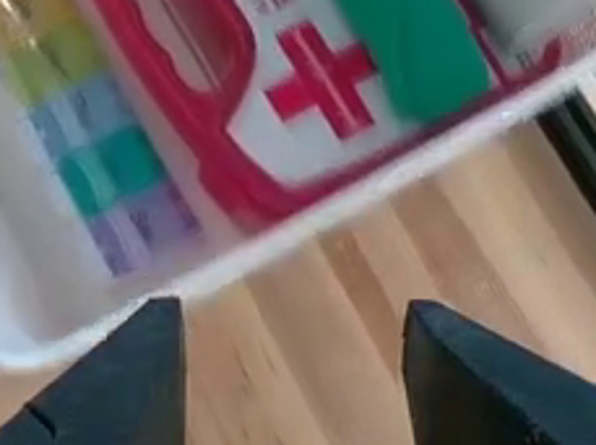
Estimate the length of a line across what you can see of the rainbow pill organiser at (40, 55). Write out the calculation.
True span ≈ 4.6 cm
Edges: (17, 94), (96, 49)
Span in pixels = √((96 - 17)² + (94 - 49)²) = 91 px
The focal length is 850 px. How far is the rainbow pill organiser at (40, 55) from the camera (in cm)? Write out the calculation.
Distance from the camera = focal length · true span / span in pixels = 850 · 4.6 / 91 = 43.0 cm
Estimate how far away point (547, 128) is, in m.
0.448
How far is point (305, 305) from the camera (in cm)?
41.9
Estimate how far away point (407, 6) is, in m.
0.360
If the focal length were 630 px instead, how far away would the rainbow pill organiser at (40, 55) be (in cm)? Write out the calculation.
Distance from the camera = focal length · true span / span in pixels = 630 · 4.6 / 91 = 31.8 cm
